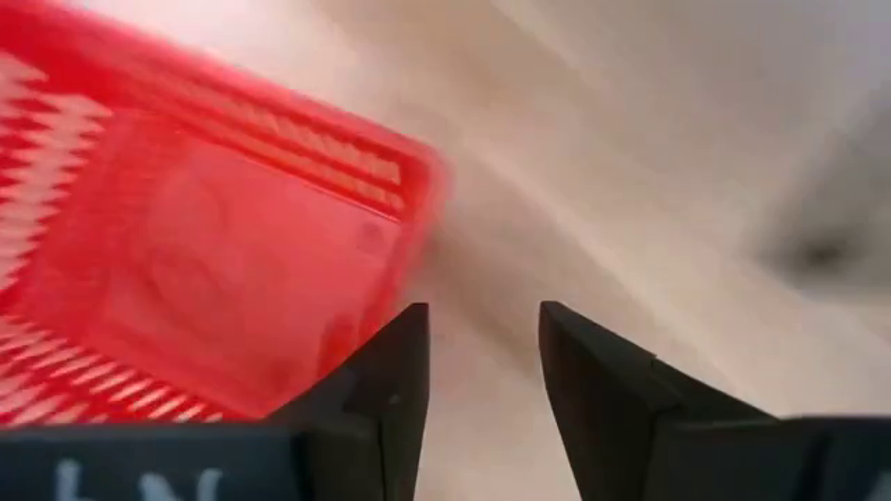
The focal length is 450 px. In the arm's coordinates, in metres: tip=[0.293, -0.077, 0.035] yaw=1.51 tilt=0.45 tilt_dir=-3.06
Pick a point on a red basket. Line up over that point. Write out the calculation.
Red basket: pixel (215, 206)
Going straight down, the gripper lands at: (481, 316)
Offset right in the image ≈ -0.095 m
Offset up in the image ≈ 0.038 m
Image right, in the arm's axes = (cos(yaw), sin(yaw)) = (cos(1.51), sin(1.51)) = (0.061, 0.998)
Image up, in the arm's axes = (-sin(yaw), cos(yaw)) = (-0.998, 0.061)
Move = offset right × image right + offset up × image up = -0.095 × (0.061, 0.998) + 0.038 × (-0.998, 0.061) = (-0.044, -0.092) m
Target = tip + move = (0.293, -0.077) + (-0.044, -0.092) = (0.249, -0.169) m
Distance to move = √((-0.044)² + (-0.092)²) = 0.102 m
Lined up before the move (within 0.02 m)? 0.102 ≥ 0.02, so no
